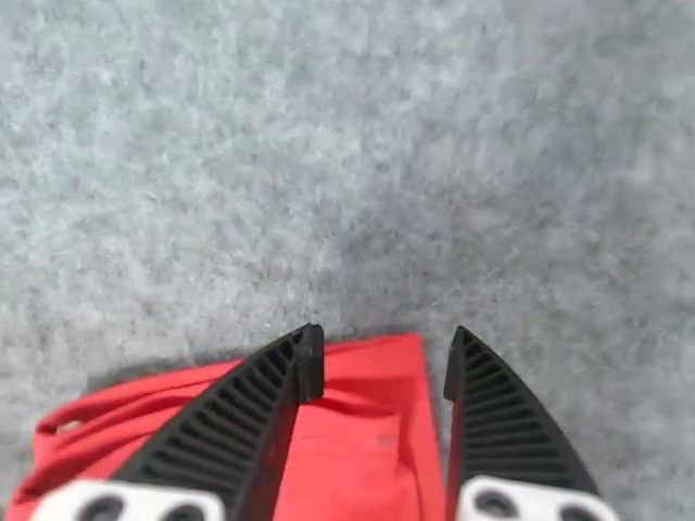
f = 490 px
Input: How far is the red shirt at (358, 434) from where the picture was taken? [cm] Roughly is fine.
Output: 14 centimeters
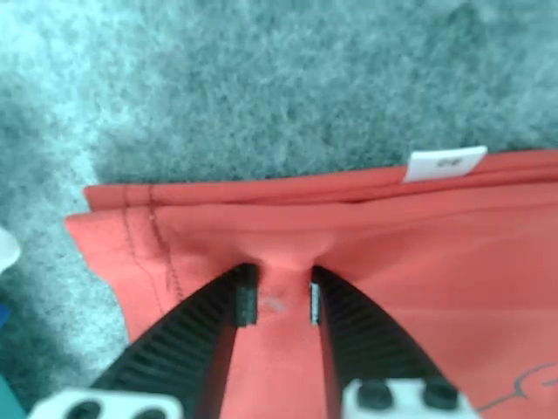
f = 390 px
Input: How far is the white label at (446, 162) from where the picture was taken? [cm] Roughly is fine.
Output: 11 centimeters
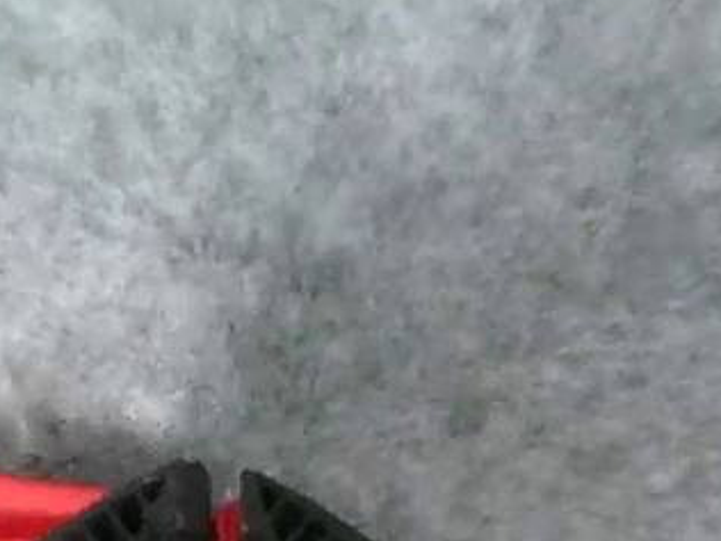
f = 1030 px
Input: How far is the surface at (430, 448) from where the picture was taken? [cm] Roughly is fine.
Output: 13 centimeters
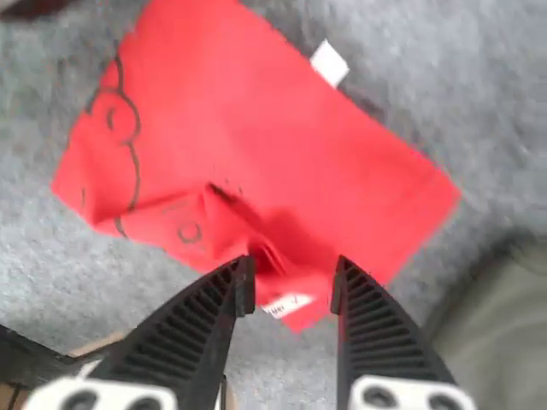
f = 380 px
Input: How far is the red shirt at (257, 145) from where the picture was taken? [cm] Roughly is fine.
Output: 20 centimeters
